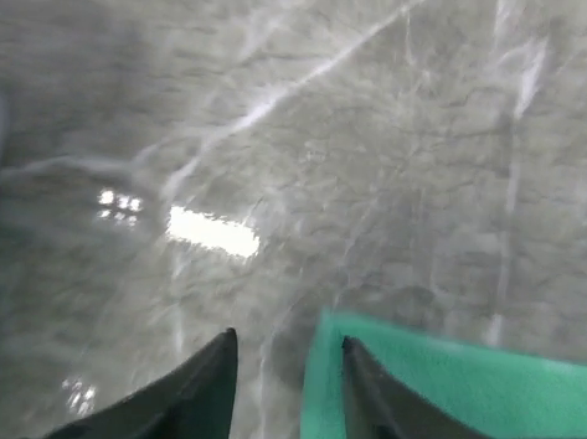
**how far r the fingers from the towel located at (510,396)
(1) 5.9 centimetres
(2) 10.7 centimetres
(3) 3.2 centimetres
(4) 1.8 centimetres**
(2) 10.7 centimetres

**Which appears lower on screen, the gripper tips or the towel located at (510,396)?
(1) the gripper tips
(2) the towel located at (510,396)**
(2) the towel located at (510,396)

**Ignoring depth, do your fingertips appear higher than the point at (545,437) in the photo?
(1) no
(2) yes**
(2) yes

